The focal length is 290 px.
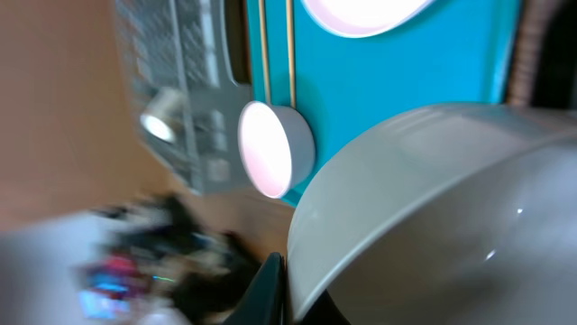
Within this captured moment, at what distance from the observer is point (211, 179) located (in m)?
0.457

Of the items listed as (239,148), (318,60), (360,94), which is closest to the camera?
(360,94)

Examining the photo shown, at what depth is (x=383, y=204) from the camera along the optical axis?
6.3cm

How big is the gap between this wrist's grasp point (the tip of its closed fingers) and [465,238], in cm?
8.5

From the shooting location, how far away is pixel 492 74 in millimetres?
190

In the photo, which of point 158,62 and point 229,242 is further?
point 158,62

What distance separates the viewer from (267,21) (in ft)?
1.250

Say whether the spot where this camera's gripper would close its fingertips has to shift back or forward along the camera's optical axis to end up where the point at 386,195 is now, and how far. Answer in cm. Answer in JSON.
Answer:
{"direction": "back", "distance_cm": 3.0}

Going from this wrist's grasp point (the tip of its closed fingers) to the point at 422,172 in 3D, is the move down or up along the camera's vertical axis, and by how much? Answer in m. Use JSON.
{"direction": "up", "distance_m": 0.032}

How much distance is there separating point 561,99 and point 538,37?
3.8cm

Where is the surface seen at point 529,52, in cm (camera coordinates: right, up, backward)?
(14.5, 6.4, -17.2)

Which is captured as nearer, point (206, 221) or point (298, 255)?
point (298, 255)

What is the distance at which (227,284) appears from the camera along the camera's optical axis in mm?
525

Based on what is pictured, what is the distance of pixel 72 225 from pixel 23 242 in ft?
1.034

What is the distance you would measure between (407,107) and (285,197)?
0.222 m

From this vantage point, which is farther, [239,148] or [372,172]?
[239,148]

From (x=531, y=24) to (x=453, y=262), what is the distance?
14.8 centimetres

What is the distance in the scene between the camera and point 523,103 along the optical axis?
0.180 meters

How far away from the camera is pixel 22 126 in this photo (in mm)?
739

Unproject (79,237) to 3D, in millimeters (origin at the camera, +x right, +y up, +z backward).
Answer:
(-1691, -629, -2379)

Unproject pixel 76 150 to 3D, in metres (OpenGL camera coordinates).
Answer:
(-0.588, 0.031, -0.813)

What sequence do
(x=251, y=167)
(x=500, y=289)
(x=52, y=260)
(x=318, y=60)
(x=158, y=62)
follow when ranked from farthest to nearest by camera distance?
(x=52, y=260)
(x=158, y=62)
(x=251, y=167)
(x=318, y=60)
(x=500, y=289)

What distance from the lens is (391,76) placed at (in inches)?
9.87

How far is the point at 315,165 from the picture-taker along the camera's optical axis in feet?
1.186

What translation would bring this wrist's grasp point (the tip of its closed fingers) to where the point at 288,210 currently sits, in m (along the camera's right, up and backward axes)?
(0.005, -0.040, -0.349)

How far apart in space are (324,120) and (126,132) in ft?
2.491

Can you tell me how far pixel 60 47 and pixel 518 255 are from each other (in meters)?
0.987
